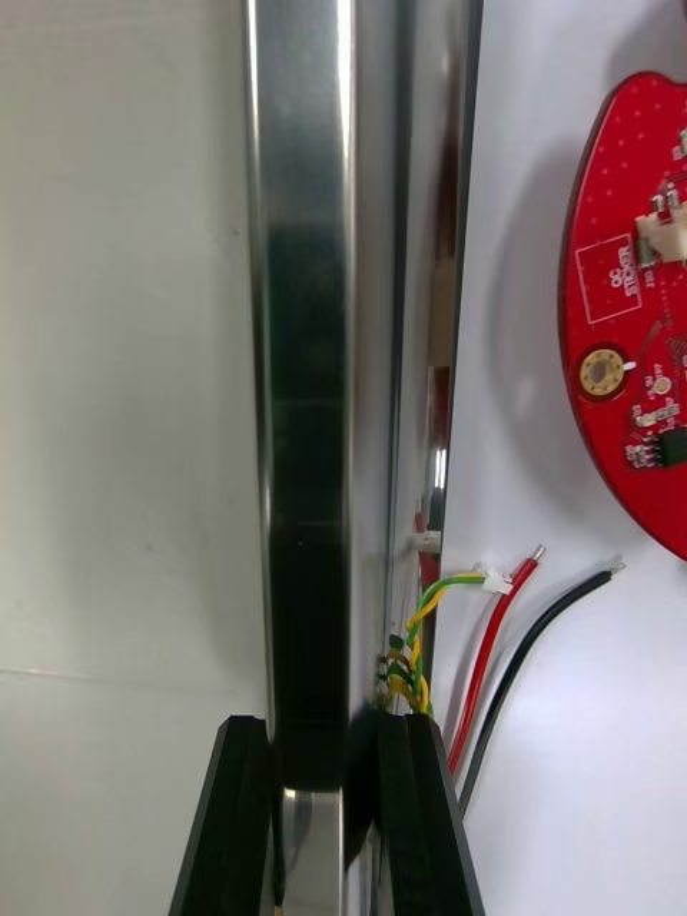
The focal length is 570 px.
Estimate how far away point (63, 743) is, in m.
0.123
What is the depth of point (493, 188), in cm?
8.2
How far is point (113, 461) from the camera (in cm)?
10.1
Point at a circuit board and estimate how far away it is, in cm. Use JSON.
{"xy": [637, 315], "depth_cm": 7.2}
